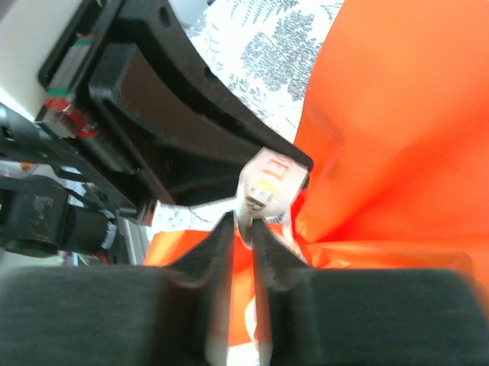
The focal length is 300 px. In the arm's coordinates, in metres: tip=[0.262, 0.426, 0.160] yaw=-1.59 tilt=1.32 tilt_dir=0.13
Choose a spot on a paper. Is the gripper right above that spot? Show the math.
Paper: pixel (273, 181)
Going straight down, the gripper lands at: (242, 220)
Gap right in the image ≈ 0.021 m
Gap up in the image ≈ 0.013 m
Image right, in the arm's axes = (cos(yaw), sin(yaw)) = (cos(-1.59), sin(-1.59)) = (-0.019, -1.000)
Image up, in the arm's axes = (-sin(yaw), cos(yaw)) = (1.000, -0.019)
Move = gap right × image right + gap up × image up = 0.021 × (-0.019, -1.000) + 0.013 × (1.000, -0.019) = (0.013, -0.021) m
Target = tip + move = (0.262, 0.426) + (0.013, -0.021) = (0.275, 0.405) m
Length of the move = √(0.013² + (-0.021)²) = 0.025 m
Lined up (within 0.02 m)? 0.025 ≥ 0.02, so no
